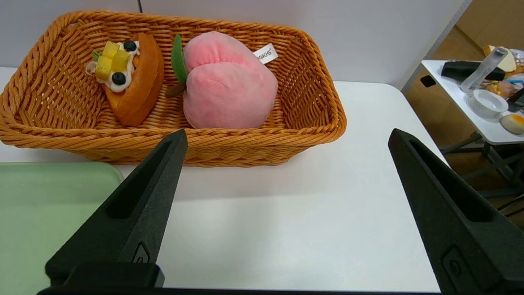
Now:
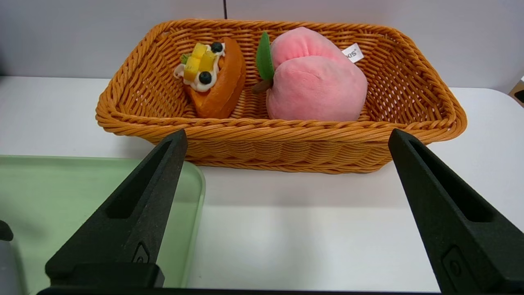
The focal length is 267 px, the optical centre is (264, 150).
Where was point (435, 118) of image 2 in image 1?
[325, 121]
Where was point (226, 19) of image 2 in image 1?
[141, 13]
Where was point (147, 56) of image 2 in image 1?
[51, 53]
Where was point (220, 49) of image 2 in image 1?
[133, 48]
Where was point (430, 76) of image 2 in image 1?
[324, 83]
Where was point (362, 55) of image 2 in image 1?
[277, 55]
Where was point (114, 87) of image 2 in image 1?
[11, 93]
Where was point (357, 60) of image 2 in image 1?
[272, 58]
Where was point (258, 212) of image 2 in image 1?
[178, 207]
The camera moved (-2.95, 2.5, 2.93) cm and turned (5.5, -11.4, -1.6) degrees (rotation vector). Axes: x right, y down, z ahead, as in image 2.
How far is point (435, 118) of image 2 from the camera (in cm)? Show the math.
Same point in image 1: (325, 121)
Lens distortion: small
With the camera's turn undone = (325, 121) rotated by (-5.5, 11.4, 1.6) degrees = (384, 148)
Disparity in x = 384 − 435 = -51 px
Pixels from centre = 384 − 264 = 120 px
Depth = (focal length × move right − pixels from centre × move ahead) / disparity = (267 × (-2.95) − 120 × 2.93) / (-51) = (-787.65 − 351.6) / (-51) = -1139.25 / (-51) = 22.3 cm
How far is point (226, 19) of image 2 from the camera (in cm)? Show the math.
Same point in image 1: (141, 13)
Lens distortion: small
With the camera's turn undone = (141, 13) rotated by (-5.5, 11.4, 1.6) degrees = (207, 49)
Disparity in y = 49 − 19 = 30 px
Pixels from centre = 49 − 150 = -101 px
Depth = (focal length × move down − pixels from centre × move ahead) / disparity = (267 × 2.5 − (-101) × 2.93) / 30 = (667.5 − (-295.93)) / 30 = 963.43 / 30 = 32.1 cm
